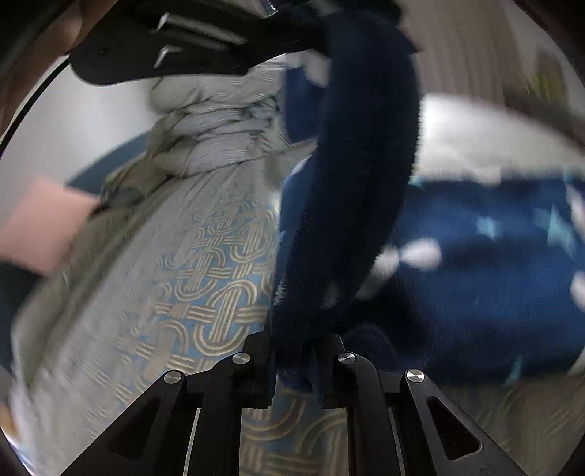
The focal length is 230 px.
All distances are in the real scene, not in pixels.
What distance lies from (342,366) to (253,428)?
8.6 cm

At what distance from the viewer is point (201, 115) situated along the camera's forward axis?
0.525m

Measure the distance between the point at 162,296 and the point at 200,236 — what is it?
0.365 ft

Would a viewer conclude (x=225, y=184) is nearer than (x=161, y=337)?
No

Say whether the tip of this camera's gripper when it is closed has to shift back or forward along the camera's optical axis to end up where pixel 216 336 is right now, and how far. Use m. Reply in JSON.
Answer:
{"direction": "forward", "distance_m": 0.044}

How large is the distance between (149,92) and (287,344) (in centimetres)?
82.0

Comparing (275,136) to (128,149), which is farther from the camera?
(128,149)

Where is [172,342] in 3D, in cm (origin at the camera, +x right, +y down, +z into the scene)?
(-11.4, 8.1, 17.7)

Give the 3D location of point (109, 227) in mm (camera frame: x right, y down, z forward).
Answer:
(-566, -84, 514)

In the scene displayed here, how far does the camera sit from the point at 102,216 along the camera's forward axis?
53.3 cm

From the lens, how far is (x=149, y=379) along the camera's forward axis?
147 millimetres

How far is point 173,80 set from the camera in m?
0.442

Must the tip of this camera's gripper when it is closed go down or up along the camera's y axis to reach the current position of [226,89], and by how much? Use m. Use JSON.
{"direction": "up", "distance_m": 0.457}

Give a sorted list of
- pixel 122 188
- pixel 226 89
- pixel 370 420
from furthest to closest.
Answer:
pixel 122 188 → pixel 226 89 → pixel 370 420

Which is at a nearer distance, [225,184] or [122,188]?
[225,184]

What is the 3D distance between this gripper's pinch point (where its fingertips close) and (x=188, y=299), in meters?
0.142

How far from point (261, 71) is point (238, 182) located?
30.4cm

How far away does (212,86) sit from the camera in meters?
0.440

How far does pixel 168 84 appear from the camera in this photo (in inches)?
17.64

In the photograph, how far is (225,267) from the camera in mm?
239

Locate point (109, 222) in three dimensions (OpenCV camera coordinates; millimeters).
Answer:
(-576, -102, 523)

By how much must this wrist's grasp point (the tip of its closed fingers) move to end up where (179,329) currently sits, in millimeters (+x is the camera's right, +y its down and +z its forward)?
(-110, 34, 56)

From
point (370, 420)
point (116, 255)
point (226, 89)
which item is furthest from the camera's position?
point (226, 89)

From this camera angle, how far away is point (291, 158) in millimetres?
462

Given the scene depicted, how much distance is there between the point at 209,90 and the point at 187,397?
0.649 metres

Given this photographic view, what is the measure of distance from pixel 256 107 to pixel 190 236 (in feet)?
1.254

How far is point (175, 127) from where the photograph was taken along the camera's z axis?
575 mm
